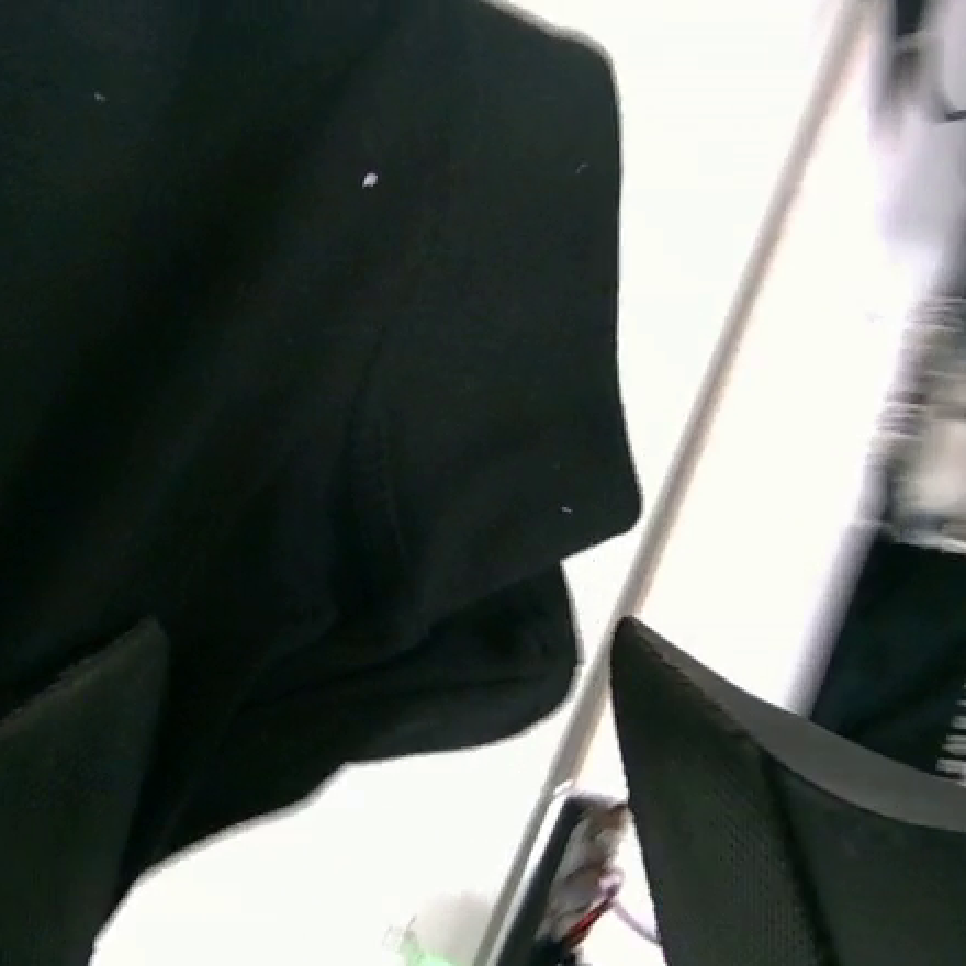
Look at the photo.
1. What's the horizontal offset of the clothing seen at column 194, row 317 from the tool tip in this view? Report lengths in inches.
From here, 1.1 in to the left.
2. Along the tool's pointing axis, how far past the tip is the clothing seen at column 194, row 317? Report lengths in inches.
Roughly 1.1 in ahead of the tips.
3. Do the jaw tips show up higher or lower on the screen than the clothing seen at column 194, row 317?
The jaw tips are lower in the picture.
